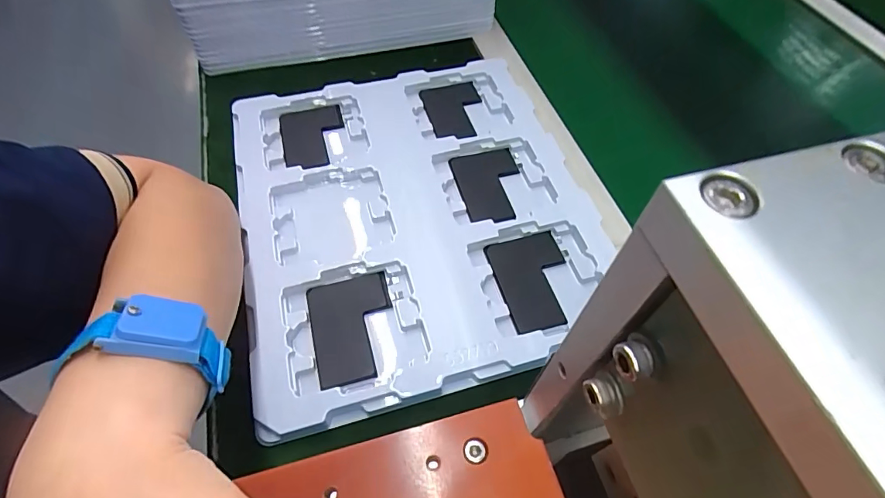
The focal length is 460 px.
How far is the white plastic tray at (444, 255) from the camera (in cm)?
38.6
